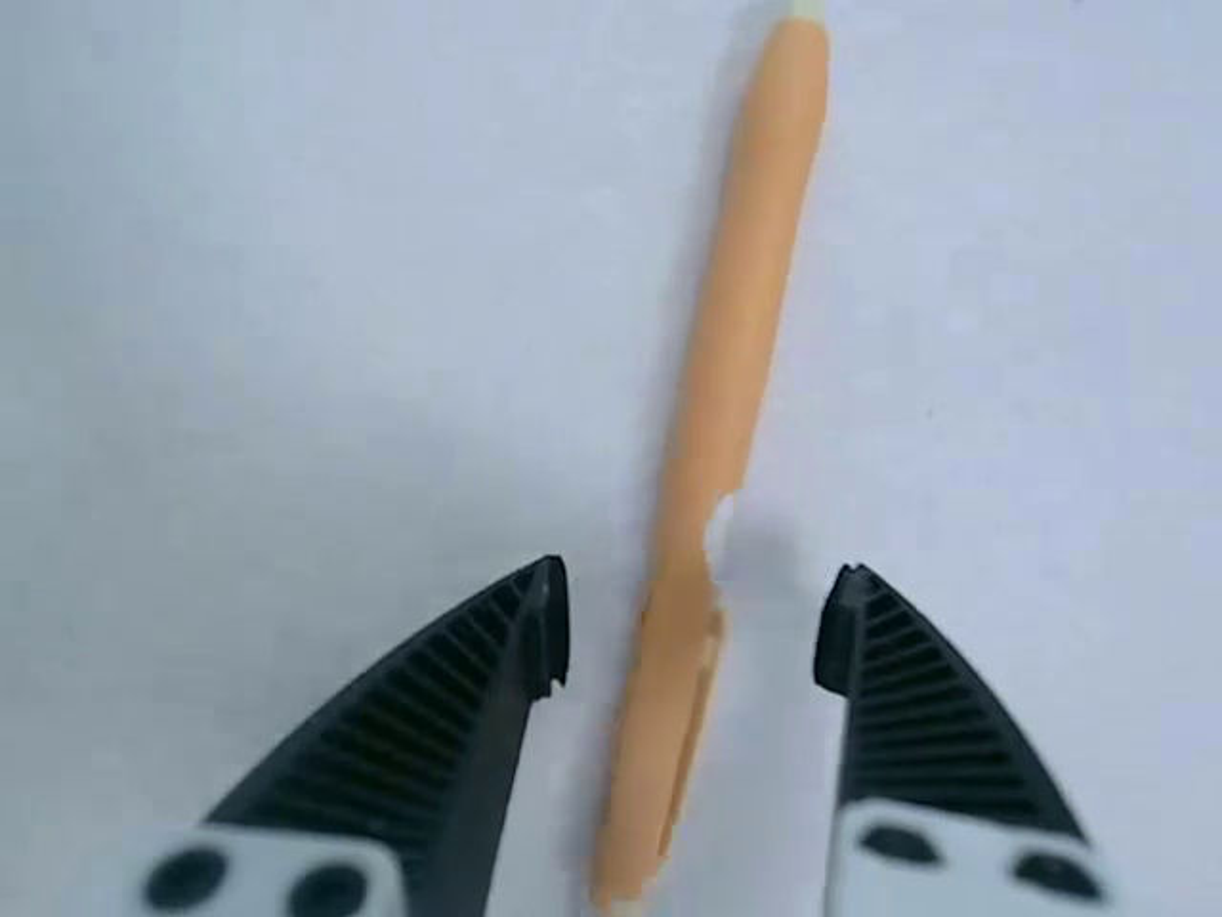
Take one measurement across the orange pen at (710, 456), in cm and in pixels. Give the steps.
Physical size ~ 1.4 cm
Opposite edges: (668, 448), (745, 463)
Size in pixels = sqrt((745 - 668)**2 + (463 - 448)**2) = 78 px
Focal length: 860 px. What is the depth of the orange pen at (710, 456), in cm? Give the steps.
Depth = focal length * physical size / size in pixels = 860 * 1.4 / 78 = 15.4 cm
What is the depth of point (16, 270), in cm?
14.4
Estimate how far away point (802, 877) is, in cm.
17.8
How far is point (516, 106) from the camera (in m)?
0.144
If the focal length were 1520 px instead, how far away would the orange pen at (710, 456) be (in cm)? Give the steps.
Depth = focal length * physical size / size in pixels = 1520 * 1.4 / 78 = 27.3 cm
